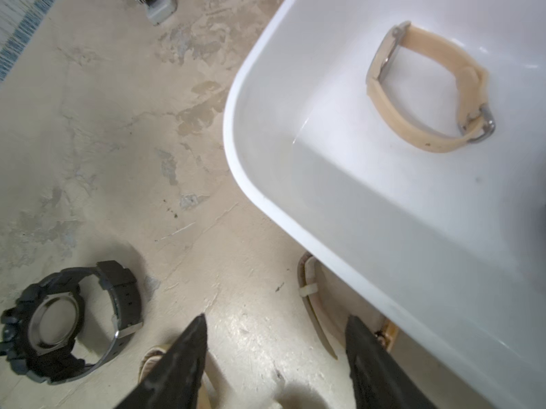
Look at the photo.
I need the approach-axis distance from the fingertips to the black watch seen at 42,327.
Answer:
About 4.9cm along the axis.
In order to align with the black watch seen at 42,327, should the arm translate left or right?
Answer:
Easy: left.
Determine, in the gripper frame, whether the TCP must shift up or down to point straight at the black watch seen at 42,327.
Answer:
Move down.
